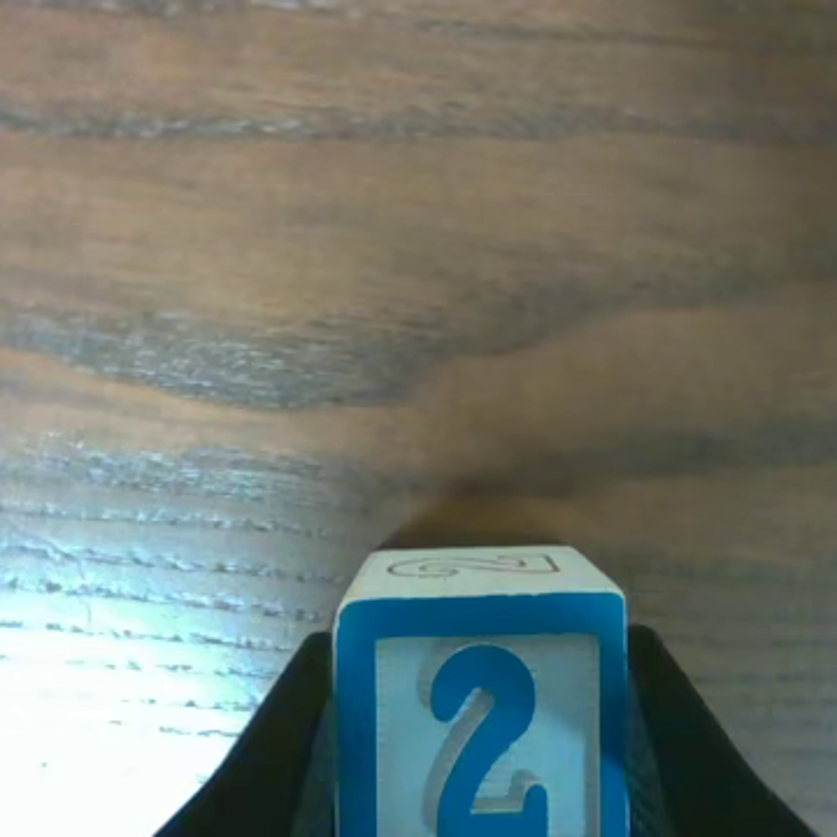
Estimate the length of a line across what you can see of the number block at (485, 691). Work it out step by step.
Physical size ≈ 2.9 cm
Edge pixels: (335, 691), (626, 691)
Apparent size = 626 - 335 = 291 px
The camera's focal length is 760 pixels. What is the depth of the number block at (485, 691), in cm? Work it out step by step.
Distance = focal length × physical size / apparent size = 760 × 2.9 / 291 = 7.6 cm
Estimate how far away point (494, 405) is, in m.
0.107
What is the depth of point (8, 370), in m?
0.103
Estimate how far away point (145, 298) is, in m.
0.104
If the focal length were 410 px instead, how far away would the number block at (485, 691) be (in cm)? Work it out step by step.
Distance = focal length × physical size / apparent size = 410 × 2.9 / 291 = 4.1 cm
